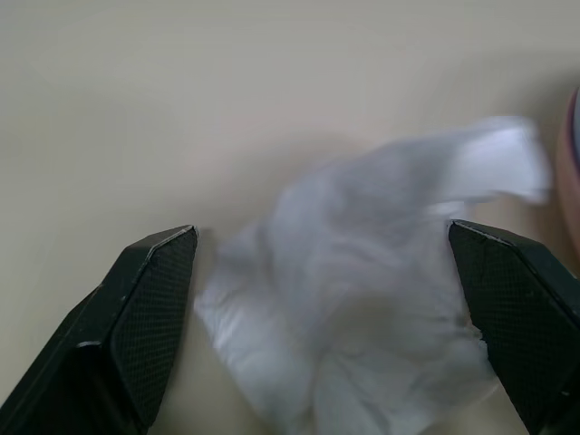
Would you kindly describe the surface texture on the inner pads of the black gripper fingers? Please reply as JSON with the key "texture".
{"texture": "finely textured"}
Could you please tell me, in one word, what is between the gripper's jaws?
Tissue
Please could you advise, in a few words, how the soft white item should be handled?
Grip gently to avoid tearing
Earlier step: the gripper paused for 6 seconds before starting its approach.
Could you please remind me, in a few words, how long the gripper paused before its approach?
6 seconds
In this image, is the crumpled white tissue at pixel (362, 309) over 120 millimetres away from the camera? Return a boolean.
False
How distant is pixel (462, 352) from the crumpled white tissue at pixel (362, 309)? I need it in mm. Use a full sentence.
The crumpled white tissue at pixel (362, 309) and pixel (462, 352) sit about 24 millimetres from each other.
